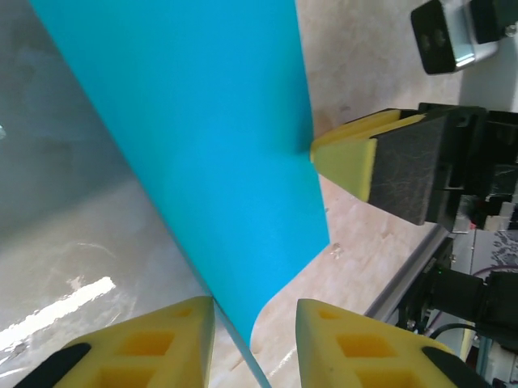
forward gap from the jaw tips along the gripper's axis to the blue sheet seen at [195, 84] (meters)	0.084
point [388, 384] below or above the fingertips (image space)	below
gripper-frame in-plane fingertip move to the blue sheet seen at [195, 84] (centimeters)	left 2.8; up 5.4
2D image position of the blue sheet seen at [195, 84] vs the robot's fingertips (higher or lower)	higher
